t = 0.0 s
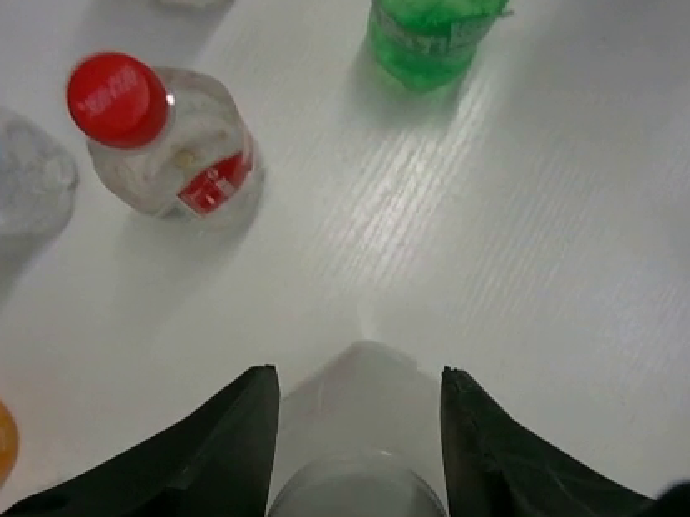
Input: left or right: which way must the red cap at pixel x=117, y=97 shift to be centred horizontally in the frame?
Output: right
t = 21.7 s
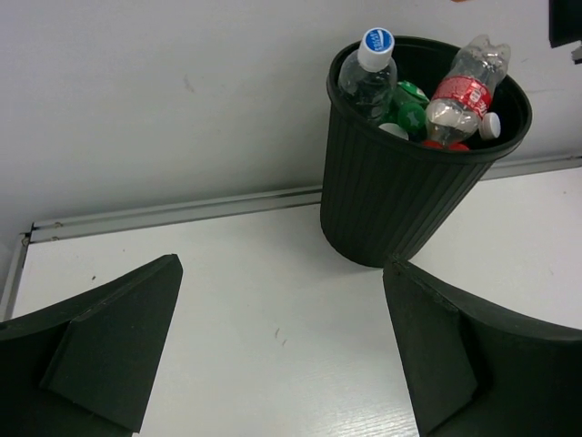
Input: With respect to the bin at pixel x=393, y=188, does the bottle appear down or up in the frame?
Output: up
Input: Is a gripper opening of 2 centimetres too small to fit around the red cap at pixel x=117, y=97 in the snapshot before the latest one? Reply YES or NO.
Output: YES
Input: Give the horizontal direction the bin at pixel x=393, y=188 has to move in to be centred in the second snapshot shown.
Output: left
